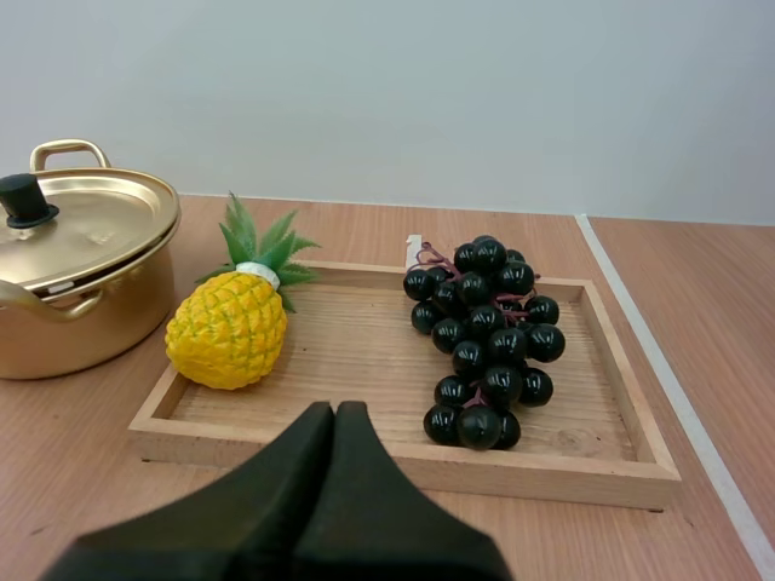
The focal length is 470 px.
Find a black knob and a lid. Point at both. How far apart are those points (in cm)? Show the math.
Black knob: pixel (26, 205), depth ≈ 27.4 cm
Lid: pixel (98, 217), depth ≈ 29.8 cm
Offset in the image plane ≈ 2.8 cm
Depth offset = 29.8 - 27.4 = 2.4 cm
Distance = √(offset in the image plane² + depth offset²) = √(2.8² + 2.4²) = 3.7 cm
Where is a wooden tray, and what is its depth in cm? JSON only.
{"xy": [590, 447], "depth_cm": 24.2}
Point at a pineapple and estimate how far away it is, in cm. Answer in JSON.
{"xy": [227, 329], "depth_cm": 23.2}
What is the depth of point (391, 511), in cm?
6.2
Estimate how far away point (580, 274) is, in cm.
38.5
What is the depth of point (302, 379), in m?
0.28
